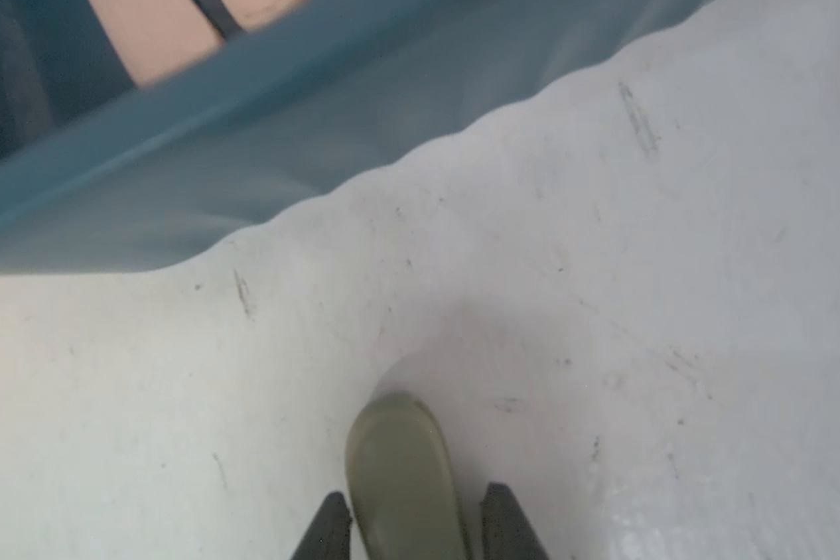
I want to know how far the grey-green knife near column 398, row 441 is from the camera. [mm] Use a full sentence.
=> Relative to the camera, the grey-green knife near column 398, row 441 sits at a depth of 92 millimetres.
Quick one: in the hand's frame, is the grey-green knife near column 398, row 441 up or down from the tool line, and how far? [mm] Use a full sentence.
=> The tool-frame vertical offset from the gripper line to the grey-green knife near column 398, row 441 comes out to 15 millimetres up.
